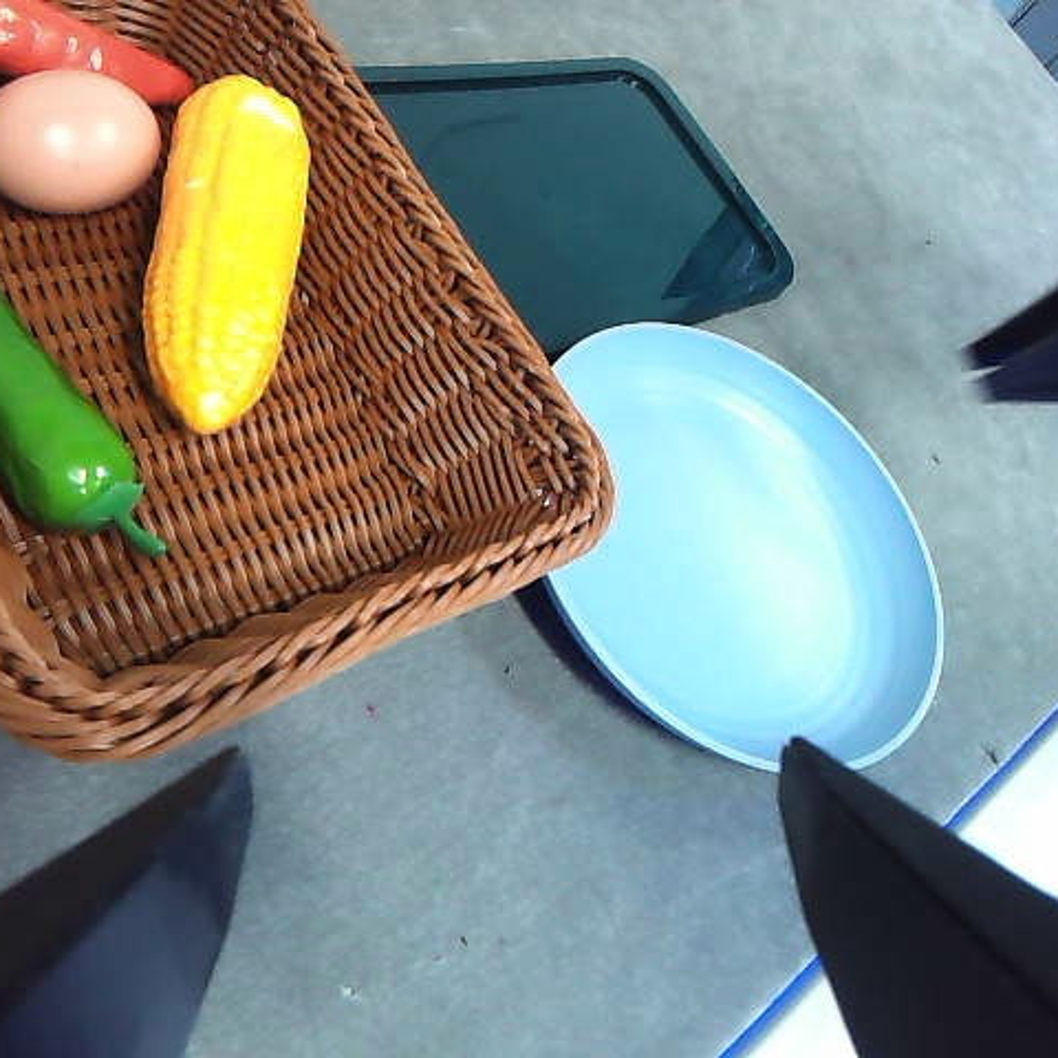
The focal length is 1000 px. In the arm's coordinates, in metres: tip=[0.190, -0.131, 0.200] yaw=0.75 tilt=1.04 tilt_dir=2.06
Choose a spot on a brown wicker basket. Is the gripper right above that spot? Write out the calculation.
Brown wicker basket: pixel (439, 472)
Going straight down, the gripper lands at: (247, 1032)
Error right in the image ≈ 0.034 m
Error up in the image ≈ 0.175 m
Image right, in the arm's axes = (cos(yaw), sin(yaw)) = (cos(0.75), sin(0.75)) = (0.732, 0.682)
Image up, in the arm's axes = (-sin(yaw), cos(yaw)) = (-0.682, 0.732)
Move = error right × image right + error up × image up = 0.034 × (0.732, 0.682) + 0.175 × (-0.682, 0.732) = (-0.094, 0.151) m
Goal = tip + move = (0.190, -0.131) + (-0.094, 0.151) = (0.096, 0.020) m
Length of the move = √((-0.094)² + 0.151²) = 0.178 m
Lined up (within 0.02 m)? 0.178 ≥ 0.02, so no
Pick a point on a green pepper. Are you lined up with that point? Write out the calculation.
Green pepper: pixel (7, 364)
Going straight down, the gripper lands at: (247, 1032)
Error right in the image ≈ -0.099 m
Error up in the image ≈ 0.151 m
Image right, in the arm's axes = (cos(yaw), sin(yaw)) = (cos(0.75), sin(0.75)) = (0.732, 0.682)
Image up, in the arm's axes = (-sin(yaw), cos(yaw)) = (-0.682, 0.732)
Move = error right × image right + error up × image up = -0.099 × (0.732, 0.682) + 0.151 × (-0.682, 0.732) = (-0.175, 0.043) m
Goal = tip + move = (0.190, -0.131) + (-0.175, 0.043) = (0.015, -0.088) m
Length of the move = √((-0.175)² + 0.043²) = 0.180 m
Lined up (within 0.02 m)? 0.180 ≥ 0.02, so no
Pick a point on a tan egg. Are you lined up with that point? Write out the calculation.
Tan egg: pixel (69, 137)
Going straight down, the gripper lands at: (247, 1032)
Error right in the image ≈ -0.104 m
Error up in the image ≈ 0.238 m
Image right, in the arm's axes = (cos(yaw), sin(yaw)) = (cos(0.75), sin(0.75)) = (0.732, 0.682)
Image up, in the arm's axes = (-sin(yaw), cos(yaw)) = (-0.682, 0.732)
Move = error right × image right + error up × image up = -0.104 × (0.732, 0.682) + 0.238 × (-0.682, 0.732) = (-0.238, 0.103) m
Goal = tip + move = (0.190, -0.131) + (-0.238, 0.103) = (-0.048, -0.028) m
Length of the move = √((-0.238)² + 0.103²) = 0.259 m
Lined up (within 0.02 m)? 0.259 ≥ 0.02, so no
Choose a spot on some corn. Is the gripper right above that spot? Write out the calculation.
Corn: pixel (228, 245)
Going straight down, the gripper lands at: (247, 1032)
Error right in the image ≈ -0.051 m
Error up in the image ≈ 0.205 m
Image right, in the arm's axes = (cos(yaw), sin(yaw)) = (cos(0.75), sin(0.75)) = (0.732, 0.682)
Image up, in the arm's axes = (-sin(yaw), cos(yaw)) = (-0.682, 0.732)
Move = error right × image right + error up × image up = -0.051 × (0.732, 0.682) + 0.205 × (-0.682, 0.732) = (-0.177, 0.115) m
Goal = tip + move = (0.190, -0.131) + (-0.177, 0.115) = (0.013, -0.016) m
Length of the move = √((-0.177)² + 0.115²) = 0.211 m
Lined up (within 0.02 m)? 0.211 ≥ 0.02, so no
